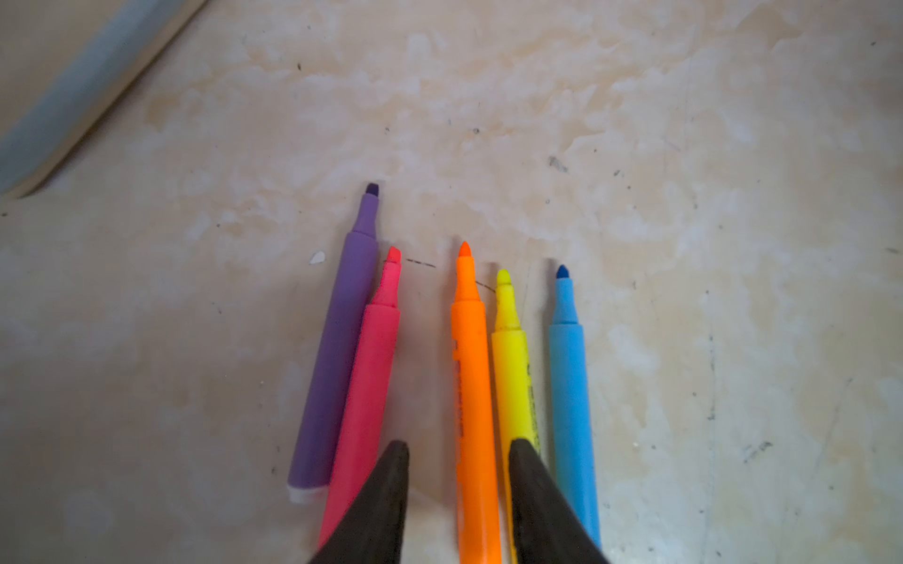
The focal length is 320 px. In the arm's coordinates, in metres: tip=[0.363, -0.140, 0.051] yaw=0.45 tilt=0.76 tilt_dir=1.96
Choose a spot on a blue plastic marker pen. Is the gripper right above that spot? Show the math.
Blue plastic marker pen: at (575, 466)
Spot straight below the gripper: (452, 439)
Offset right in the image ~ 0.047 m
Offset up in the image ~ -0.009 m
Image right, in the arm's axes = (cos(yaw), sin(yaw)) = (cos(0.45), sin(0.45)) = (0.900, 0.435)
Image up, in the arm's axes = (-sin(yaw), cos(yaw)) = (-0.435, 0.900)
Move = offset right * image right + offset up * image up = 0.047 * (0.900, 0.435) + (-0.009) * (-0.435, 0.900) = (0.046, 0.012) m
Target = tip + move = (0.363, -0.140) + (0.046, 0.012) = (0.409, -0.128) m
Length of the move = sqrt(0.046**2 + 0.012**2) = 0.048 m
Lined up (within 0.02 m)? 0.048 >= 0.02, so no
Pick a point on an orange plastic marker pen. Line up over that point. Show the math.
Orange plastic marker pen: at (478, 486)
Spot straight below the gripper: (452, 439)
Offset right in the image ~ 0.009 m
Offset up in the image ~ -0.014 m
Image right, in the arm's axes = (cos(yaw), sin(yaw)) = (cos(0.45), sin(0.45)) = (0.900, 0.435)
Image up, in the arm's axes = (-sin(yaw), cos(yaw)) = (-0.435, 0.900)
Move = offset right * image right + offset up * image up = 0.009 * (0.900, 0.435) + (-0.014) * (-0.435, 0.900) = (0.014, -0.009) m
Target = tip + move = (0.363, -0.140) + (0.014, -0.009) = (0.377, -0.149) m
Length of the move = sqrt(0.014**2 + (-0.009)**2) = 0.017 m
Lined up before moving (within 0.02 m)? 0.017 < 0.02, so yes
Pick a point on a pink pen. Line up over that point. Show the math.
Pink pen: at (365, 404)
Spot straight below the gripper: (452, 439)
Offset right in the image ~ -0.034 m
Offset up in the image ~ 0.013 m
Image right, in the arm's axes = (cos(yaw), sin(yaw)) = (cos(0.45), sin(0.45)) = (0.900, 0.435)
Image up, in the arm's axes = (-sin(yaw), cos(yaw)) = (-0.435, 0.900)
Move = offset right * image right + offset up * image up = -0.034 * (0.900, 0.435) + 0.013 * (-0.435, 0.900) = (-0.036, -0.003) m
Target = tip + move = (0.363, -0.140) + (-0.036, -0.003) = (0.327, -0.143) m
Length of the move = sqrt((-0.036)**2 + (-0.003)**2) = 0.036 m
Lined up before moving (within 0.02 m)? 0.036 >= 0.02, so no
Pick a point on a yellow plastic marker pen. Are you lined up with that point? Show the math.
Yellow plastic marker pen: at (509, 339)
Spot straight below the gripper: (452, 439)
Offset right in the image ~ 0.023 m
Offset up in the image ~ 0.036 m
Image right, in the arm's axes = (cos(yaw), sin(yaw)) = (cos(0.45), sin(0.45)) = (0.900, 0.435)
Image up, in the arm's axes = (-sin(yaw), cos(yaw)) = (-0.435, 0.900)
Move = offset right * image right + offset up * image up = 0.023 * (0.900, 0.435) + 0.036 * (-0.435, 0.900) = (0.005, 0.042) m
Target = tip + move = (0.363, -0.140) + (0.005, 0.042) = (0.368, -0.098) m
Length of the move = sqrt(0.005**2 + 0.042**2) = 0.042 m
Lined up (within 0.02 m)? 0.042 >= 0.02, so no
